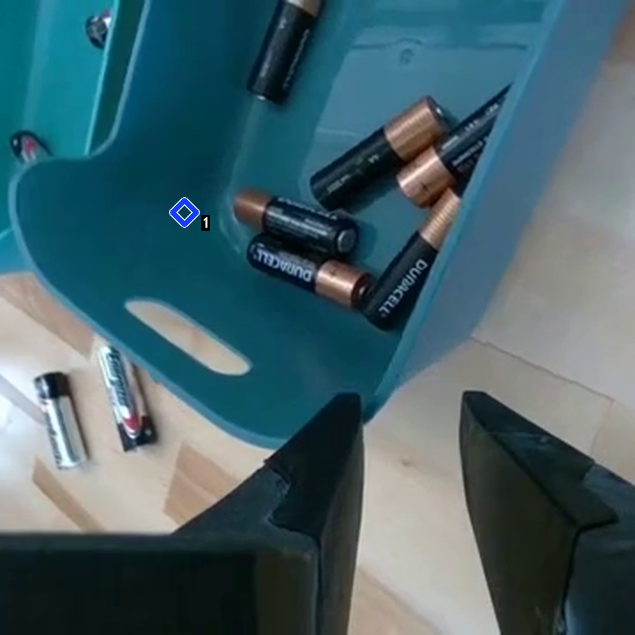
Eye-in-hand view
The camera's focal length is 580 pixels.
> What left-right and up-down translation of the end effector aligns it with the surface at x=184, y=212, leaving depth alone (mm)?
left 72 and up 19
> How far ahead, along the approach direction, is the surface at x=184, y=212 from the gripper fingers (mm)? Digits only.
120
